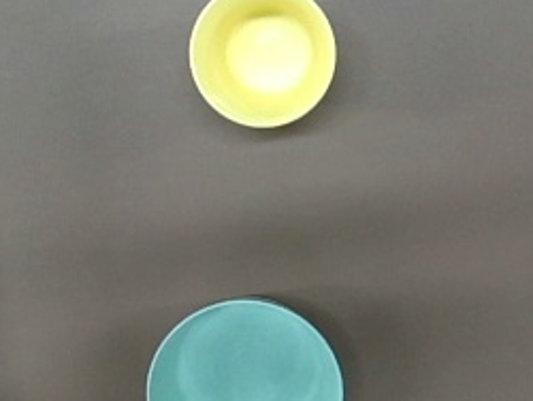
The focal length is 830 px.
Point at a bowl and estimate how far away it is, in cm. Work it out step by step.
Location: (246, 380)
Edge pixels: (148, 392), (342, 392)
Size in pixels = 342 - 148 = 194 px
Actual size ~ 12.4 cm
Depth = focal length * actual size / size in pixels = 830 * 12.4 / 194 = 53.1 cm
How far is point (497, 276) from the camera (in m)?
0.54
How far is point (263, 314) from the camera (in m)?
0.54
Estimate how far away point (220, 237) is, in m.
0.53
